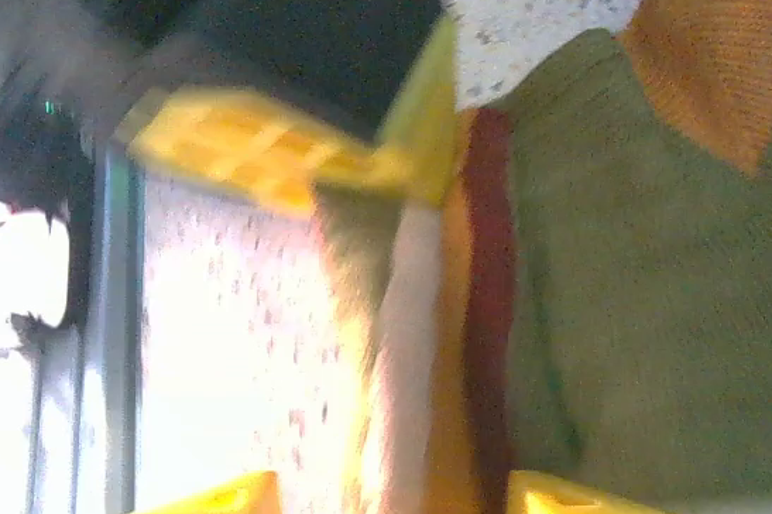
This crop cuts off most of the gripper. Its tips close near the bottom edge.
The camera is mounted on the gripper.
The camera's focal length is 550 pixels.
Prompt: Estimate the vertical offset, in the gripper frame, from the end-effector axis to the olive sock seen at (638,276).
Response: up 2.8 centimeters

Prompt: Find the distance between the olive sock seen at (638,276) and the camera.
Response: 10.7 centimeters

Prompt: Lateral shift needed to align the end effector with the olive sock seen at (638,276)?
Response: right 4.8 centimeters

